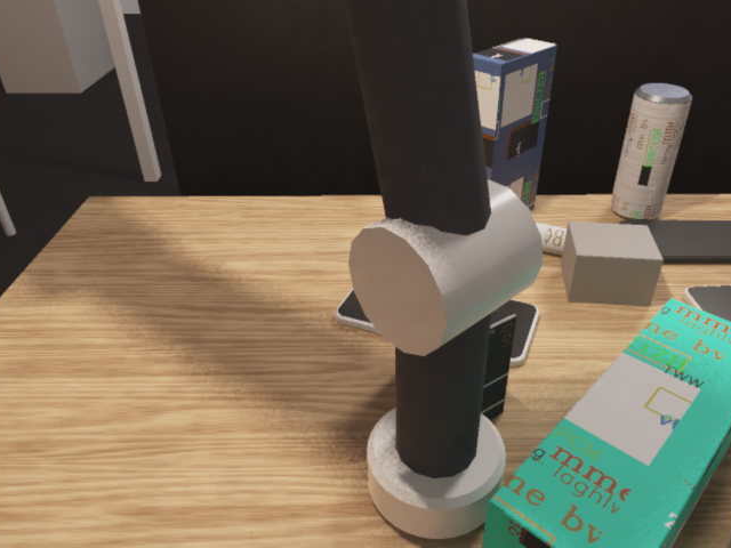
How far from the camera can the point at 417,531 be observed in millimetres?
343

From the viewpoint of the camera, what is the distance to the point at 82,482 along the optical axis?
392 mm

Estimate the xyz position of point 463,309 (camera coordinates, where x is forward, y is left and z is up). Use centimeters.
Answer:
(25.5, -4.1, -1.5)

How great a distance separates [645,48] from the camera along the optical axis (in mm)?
889

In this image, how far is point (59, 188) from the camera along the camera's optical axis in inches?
88.22

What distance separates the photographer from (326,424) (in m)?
0.422

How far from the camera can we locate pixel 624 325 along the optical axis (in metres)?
0.497

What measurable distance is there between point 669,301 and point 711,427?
0.115m

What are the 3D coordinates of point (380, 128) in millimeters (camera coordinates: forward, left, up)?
(248, -6, 59)

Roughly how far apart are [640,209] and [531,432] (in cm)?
33.0

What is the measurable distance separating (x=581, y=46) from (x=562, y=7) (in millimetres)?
65

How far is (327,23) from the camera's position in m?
0.890

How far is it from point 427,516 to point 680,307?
0.224 meters

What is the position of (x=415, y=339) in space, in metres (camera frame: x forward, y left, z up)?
(0.272, -0.022, -0.029)

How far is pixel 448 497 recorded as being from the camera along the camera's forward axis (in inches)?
12.99

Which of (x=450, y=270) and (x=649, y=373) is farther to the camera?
(x=649, y=373)

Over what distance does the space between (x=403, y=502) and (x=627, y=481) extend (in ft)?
0.385

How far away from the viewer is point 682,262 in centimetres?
56.7

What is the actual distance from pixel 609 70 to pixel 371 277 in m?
0.793
